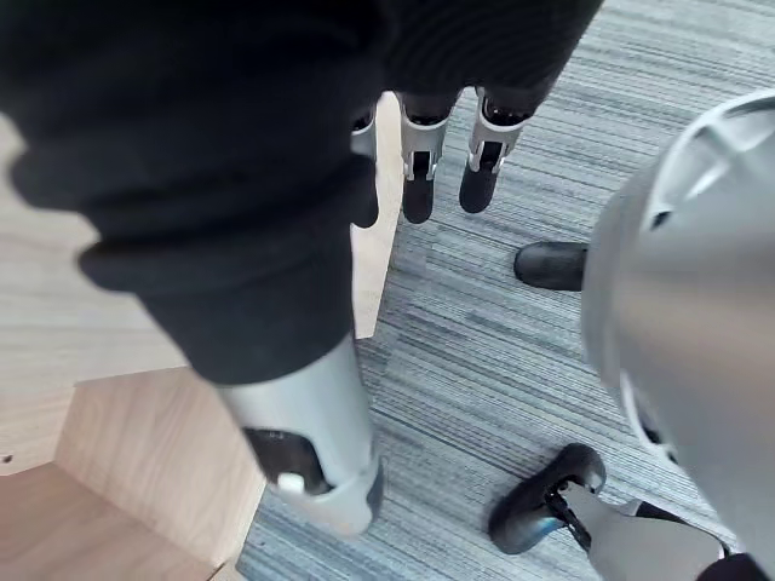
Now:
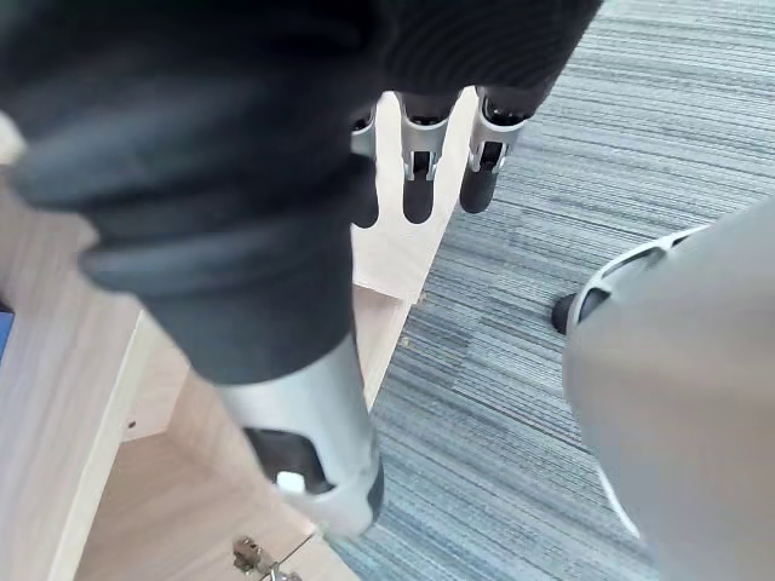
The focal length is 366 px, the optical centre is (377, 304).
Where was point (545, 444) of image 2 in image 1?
[459, 460]
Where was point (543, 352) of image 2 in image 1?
[457, 370]
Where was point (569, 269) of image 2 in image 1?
[482, 288]
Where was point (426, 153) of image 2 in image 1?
on the gripper
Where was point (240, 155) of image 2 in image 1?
on the gripper
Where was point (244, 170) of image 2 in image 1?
on the gripper
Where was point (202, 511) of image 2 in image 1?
[94, 556]
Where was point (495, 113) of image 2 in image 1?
on the gripper
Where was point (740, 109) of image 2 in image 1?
[642, 138]
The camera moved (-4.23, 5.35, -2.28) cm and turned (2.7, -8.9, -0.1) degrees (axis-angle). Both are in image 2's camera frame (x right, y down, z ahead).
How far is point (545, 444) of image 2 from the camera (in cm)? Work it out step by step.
Match in image 1: (459, 460)
Lens distortion: small
Corrected for the turn = (459, 460) rotated by (-2.7, 8.9, 0.1) degrees = (524, 489)
Shift in y = 489 - 444 = 45 px
Pixels from centre = 489 - 304 = 185 px
Depth = (focal length × move down - pixels from centre × move ahead) / shift = (366 × 5.35 - 185 × (-2.28)) / 45 = (1958.1 - (-421.8)) / 45 = 2379.9 / 45 = 52.9 cm
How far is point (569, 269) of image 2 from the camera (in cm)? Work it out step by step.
Match in image 1: (482, 288)
Lens distortion: small
Corrected for the turn = (482, 288) rotated by (-2.7, 8.9, 0.1) degrees = (547, 305)
Shift in y = 305 - 269 = 36 px
Pixels from centre = 305 - 304 = 1 px
Depth = (focal length × move down - pixels from centre × move ahead) / shift = (366 × 5.35 - 1 × (-2.28)) / 36 = (1958.1 - (-2.28)) / 36 = 1960.38 / 36 = 54.5 cm
